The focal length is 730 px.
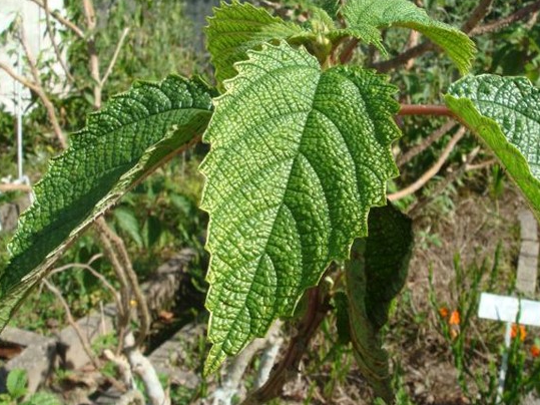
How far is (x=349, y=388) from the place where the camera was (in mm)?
3020

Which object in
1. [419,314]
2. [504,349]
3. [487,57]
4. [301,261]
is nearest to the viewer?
[301,261]

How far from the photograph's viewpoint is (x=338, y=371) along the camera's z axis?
2.84 m

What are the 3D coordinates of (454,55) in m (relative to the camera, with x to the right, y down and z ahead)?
(0.19, -0.15, 0.74)

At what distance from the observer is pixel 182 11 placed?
7.59 metres

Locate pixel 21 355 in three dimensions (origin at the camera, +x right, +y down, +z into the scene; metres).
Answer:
(-1.06, 0.65, 3.09)

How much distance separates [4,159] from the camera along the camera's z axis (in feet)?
17.9

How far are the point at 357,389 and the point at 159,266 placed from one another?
1.54 m

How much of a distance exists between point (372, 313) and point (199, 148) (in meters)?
4.59

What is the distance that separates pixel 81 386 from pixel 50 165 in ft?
9.04

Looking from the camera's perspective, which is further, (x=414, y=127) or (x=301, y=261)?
(x=414, y=127)

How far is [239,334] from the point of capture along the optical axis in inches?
19.9

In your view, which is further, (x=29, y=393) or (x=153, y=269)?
(x=153, y=269)

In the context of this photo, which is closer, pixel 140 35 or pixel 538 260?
pixel 538 260

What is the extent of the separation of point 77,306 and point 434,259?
194 cm

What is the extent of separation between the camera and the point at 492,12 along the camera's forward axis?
6390mm

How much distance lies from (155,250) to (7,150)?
2.07 meters

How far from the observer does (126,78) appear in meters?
5.79

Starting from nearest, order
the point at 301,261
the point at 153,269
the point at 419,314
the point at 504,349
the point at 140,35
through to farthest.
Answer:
1. the point at 301,261
2. the point at 504,349
3. the point at 419,314
4. the point at 153,269
5. the point at 140,35

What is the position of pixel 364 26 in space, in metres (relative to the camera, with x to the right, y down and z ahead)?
(0.09, -0.17, 0.70)

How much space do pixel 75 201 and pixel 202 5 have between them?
778 centimetres

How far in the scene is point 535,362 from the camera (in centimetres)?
310

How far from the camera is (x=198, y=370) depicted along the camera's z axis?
313cm
